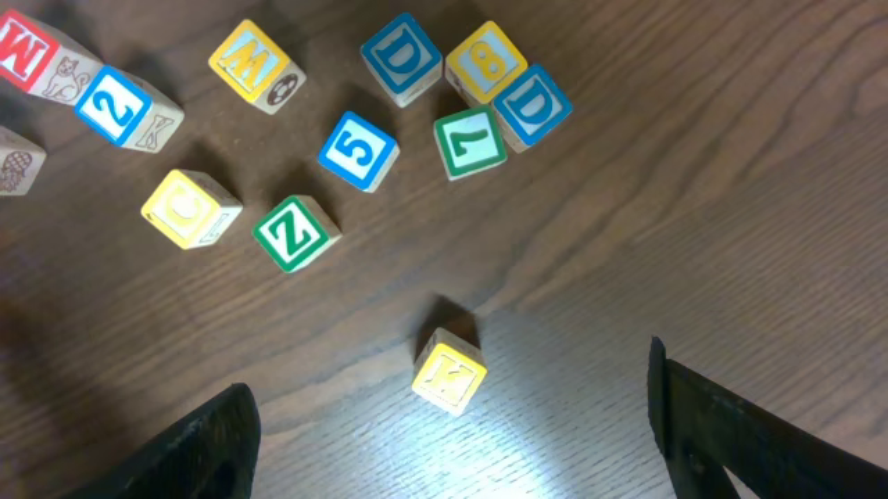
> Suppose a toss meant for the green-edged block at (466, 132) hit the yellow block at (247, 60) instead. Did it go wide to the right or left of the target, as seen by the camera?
Left.
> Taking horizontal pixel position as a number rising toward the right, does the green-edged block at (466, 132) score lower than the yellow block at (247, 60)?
No.
